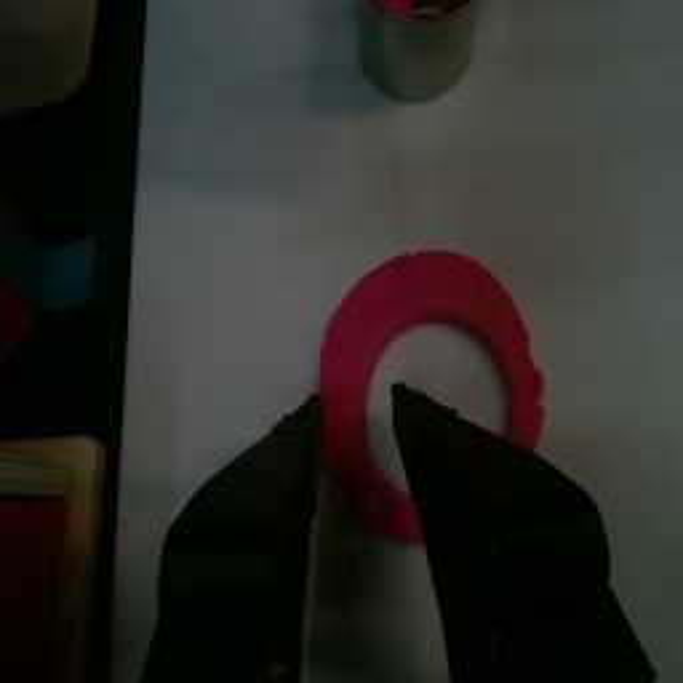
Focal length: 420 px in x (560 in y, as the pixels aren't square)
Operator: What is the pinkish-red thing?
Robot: It is a flat ring with a slightly ragged outer edge.
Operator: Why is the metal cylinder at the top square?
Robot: It isn't square; the metal cylinder is round.
Operator: Taking depth into account, what's the distance between pixel column 542, row 145 and pixel column 150, row 28 in millimetres? Answer in a sentence.
Robot: It comes to 198 mm.
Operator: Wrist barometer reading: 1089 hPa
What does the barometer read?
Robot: 1089 hPa
Operator: How far does the camera sit from pixel column 542, row 145 in millimetres? Answer in a sentence.
Robot: The depth is 185 mm.
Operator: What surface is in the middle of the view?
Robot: It is a plain, flat white surface.
Operator: I want to know how far pixel column 540, row 201 is from pixel column 668, row 318. I need it in millimetres. Answer in a sentence.
Robot: It comes to 61 mm.
Operator: Length of the straight line joining pixel column 577, row 286 and the white board near column 241, row 214 in millimetres? Answer in a sentence.
Robot: It comes to 145 mm.
